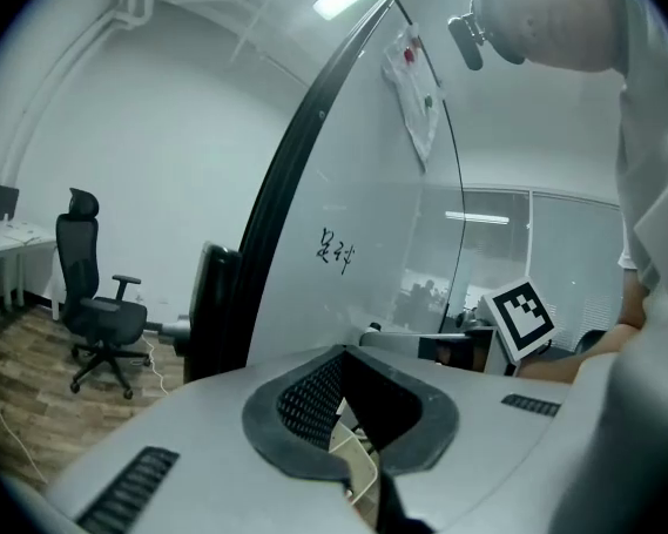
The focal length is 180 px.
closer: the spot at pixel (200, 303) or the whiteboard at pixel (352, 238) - The spot at pixel (200, 303)
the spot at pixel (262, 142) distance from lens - 103.4 centimeters
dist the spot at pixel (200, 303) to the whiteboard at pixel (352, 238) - 13.2 centimeters
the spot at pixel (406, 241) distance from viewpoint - 26.9 centimeters
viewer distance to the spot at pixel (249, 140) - 97.3 centimeters
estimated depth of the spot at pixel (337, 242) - 15.2 centimeters
